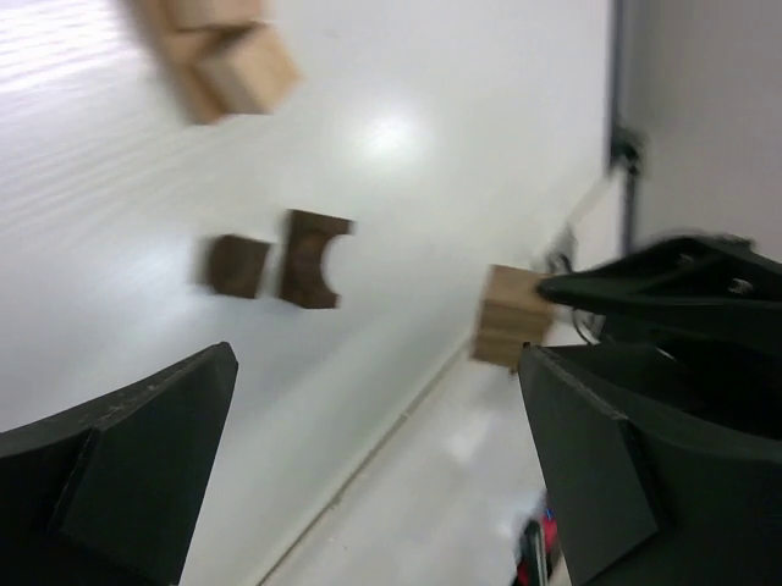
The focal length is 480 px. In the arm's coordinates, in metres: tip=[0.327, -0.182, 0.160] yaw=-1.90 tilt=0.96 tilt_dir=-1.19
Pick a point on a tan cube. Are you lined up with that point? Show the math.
Tan cube: at (253, 73)
Where the gripper would land if it went straight down: (161, 267)
Error right in the image ≈ 0.036 m
Error up in the image ≈ 0.093 m
Image right, in the arm's axes = (cos(yaw), sin(yaw)) = (cos(-1.90), sin(-1.90)) = (-0.323, -0.946)
Image up, in the arm's axes = (-sin(yaw), cos(yaw)) = (0.946, -0.323)
Move = error right * image right + error up * image up = 0.036 * (-0.323, -0.946) + 0.093 * (0.946, -0.323) = (0.076, -0.064) m
Goal = tip + move = (0.327, -0.182) + (0.076, -0.064) = (0.403, -0.246) m
Length of the move = sqrt(0.076^2 + (-0.064)^2) = 0.099 m
Lined up (within 0.02 m)? 0.099 >= 0.02, so no
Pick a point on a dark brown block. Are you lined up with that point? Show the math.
Dark brown block: at (306, 289)
Where the gripper would land if it went straight down: (161, 267)
Error right in the image ≈ 0.080 m
Error up in the image ≈ -0.028 m
Image right, in the arm's axes = (cos(yaw), sin(yaw)) = (cos(-1.90), sin(-1.90)) = (-0.323, -0.946)
Image up, in the arm's axes = (-sin(yaw), cos(yaw)) = (0.946, -0.323)
Move = error right * image right + error up * image up = 0.080 * (-0.323, -0.946) + (-0.028) * (0.946, -0.323) = (-0.052, -0.067) m
Goal = tip + move = (0.327, -0.182) + (-0.052, -0.067) = (0.275, -0.249) m
Length of the move = sqrt((-0.052)^2 + (-0.067)^2) = 0.085 m
Lined up (within 0.02 m)? 0.085 >= 0.02, so no
